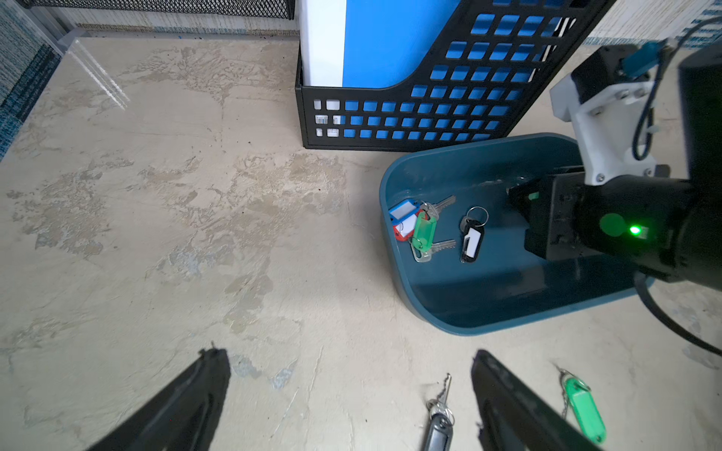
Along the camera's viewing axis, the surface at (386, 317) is 26 cm out.
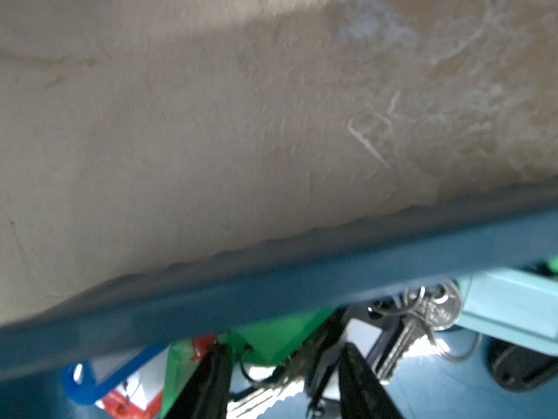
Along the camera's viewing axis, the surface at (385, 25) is 8 cm out.
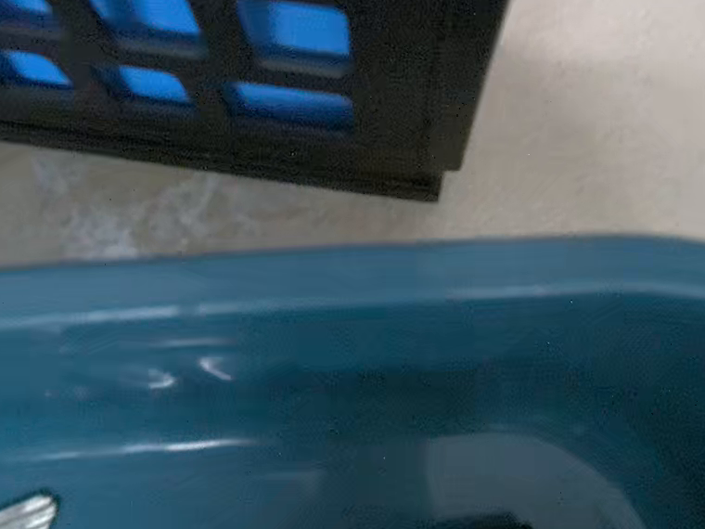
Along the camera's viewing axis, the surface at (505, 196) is 13 cm out.
